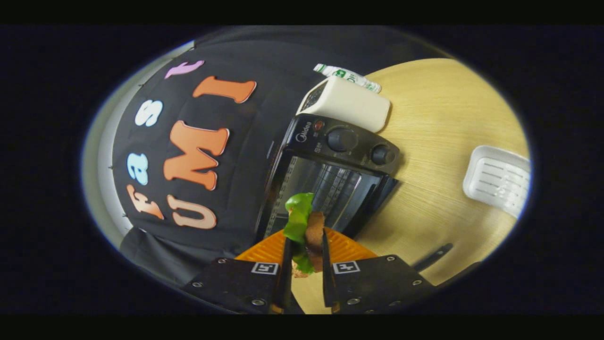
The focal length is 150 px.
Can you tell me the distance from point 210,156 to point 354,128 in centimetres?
60.2

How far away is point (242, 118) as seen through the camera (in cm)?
54.7

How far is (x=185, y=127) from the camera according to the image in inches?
18.85

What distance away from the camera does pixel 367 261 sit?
0.233ft

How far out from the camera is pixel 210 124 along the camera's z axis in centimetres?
51.4

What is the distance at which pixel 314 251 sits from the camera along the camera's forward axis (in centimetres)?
12.3

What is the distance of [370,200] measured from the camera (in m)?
0.237

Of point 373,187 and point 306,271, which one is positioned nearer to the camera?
point 306,271

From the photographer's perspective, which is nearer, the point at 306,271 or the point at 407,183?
the point at 306,271

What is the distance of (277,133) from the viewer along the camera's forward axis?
0.608m

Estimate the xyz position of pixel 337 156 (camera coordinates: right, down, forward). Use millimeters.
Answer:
(40, -28, 190)

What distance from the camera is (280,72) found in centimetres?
50.5

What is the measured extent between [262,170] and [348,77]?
1.726ft

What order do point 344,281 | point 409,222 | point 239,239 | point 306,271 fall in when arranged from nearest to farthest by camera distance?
point 344,281, point 306,271, point 409,222, point 239,239

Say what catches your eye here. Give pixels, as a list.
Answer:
- wood table (439, 156)

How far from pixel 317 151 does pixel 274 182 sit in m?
0.070

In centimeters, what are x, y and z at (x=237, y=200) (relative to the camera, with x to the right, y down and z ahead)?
(-32.5, 13.3, 67.0)

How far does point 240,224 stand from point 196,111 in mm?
658
